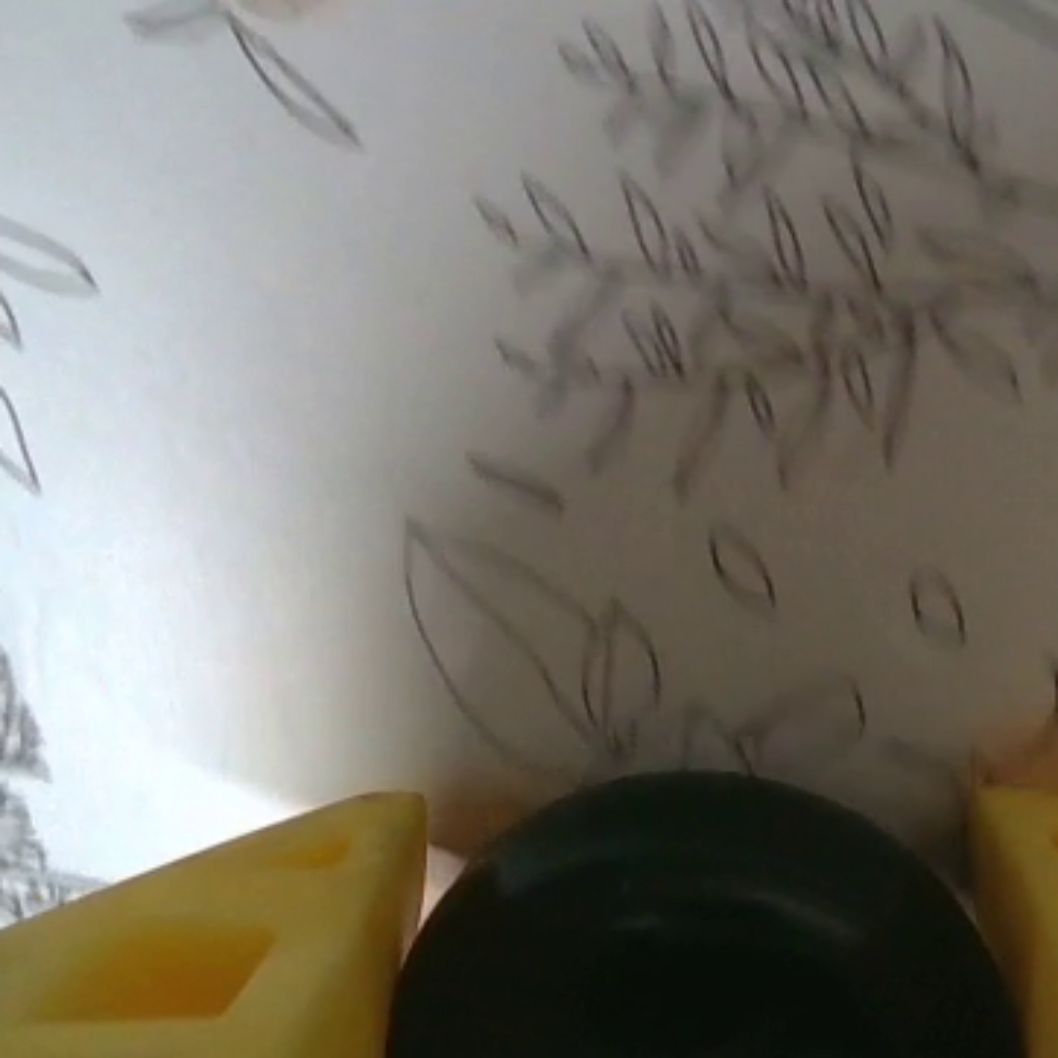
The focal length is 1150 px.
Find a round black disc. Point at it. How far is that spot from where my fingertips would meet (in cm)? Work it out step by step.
Where the fingertips would meet: pixel (698, 843), depth ≈ 9.3 cm
Round black disc: pixel (705, 951), depth ≈ 7.9 cm
Ahead = object depth − fingertip depth = 7.9 − 9.3 = -1.4 cm
Right of the fingertips ≈ 0.0 cm
Down from the fingertips ≈ 0.2 cm
Total distance = √(ahead² + right² + down²) = √((-1.4)² + 0.0² + 0.2²) = 1.4 cm
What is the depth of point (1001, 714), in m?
0.092
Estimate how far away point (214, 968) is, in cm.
7.1
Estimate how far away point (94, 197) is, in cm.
8.7
